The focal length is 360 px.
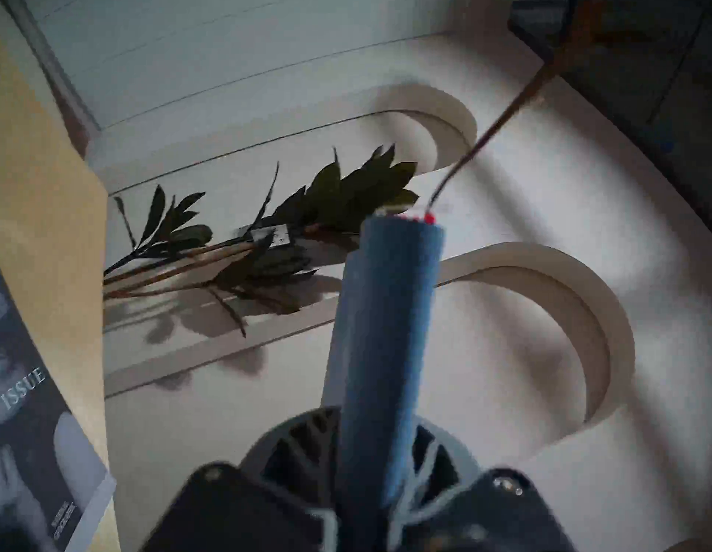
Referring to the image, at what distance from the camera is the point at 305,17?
2.055 m

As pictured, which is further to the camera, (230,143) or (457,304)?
(230,143)

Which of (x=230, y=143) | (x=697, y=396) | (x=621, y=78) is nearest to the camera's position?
(x=697, y=396)

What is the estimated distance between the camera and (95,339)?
1.494 feet

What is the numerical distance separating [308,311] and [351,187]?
506mm

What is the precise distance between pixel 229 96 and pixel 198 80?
230mm

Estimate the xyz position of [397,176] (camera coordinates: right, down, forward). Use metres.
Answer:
(0.140, -0.339, 1.228)

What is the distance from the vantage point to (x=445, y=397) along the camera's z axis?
4.452 feet

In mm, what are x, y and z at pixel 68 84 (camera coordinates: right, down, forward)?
(-1703, -1164, 1857)

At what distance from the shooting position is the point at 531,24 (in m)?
3.070

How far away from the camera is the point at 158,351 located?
131.7 centimetres

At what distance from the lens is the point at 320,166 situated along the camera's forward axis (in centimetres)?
207.1

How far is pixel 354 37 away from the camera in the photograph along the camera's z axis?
2241 millimetres

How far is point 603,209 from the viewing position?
1.580 meters

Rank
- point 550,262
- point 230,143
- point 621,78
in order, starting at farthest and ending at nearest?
point 621,78 > point 230,143 > point 550,262

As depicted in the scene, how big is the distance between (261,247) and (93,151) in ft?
5.585

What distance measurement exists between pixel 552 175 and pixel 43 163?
75.23 inches

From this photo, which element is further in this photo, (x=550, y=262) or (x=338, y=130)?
(x=338, y=130)

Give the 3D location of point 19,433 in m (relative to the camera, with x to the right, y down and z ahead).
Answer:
(-0.258, 0.115, 0.220)

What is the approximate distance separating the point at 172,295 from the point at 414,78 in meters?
1.840

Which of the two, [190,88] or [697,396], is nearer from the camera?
[697,396]

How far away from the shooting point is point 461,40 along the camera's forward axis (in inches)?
92.83

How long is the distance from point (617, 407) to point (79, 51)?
10.169 feet
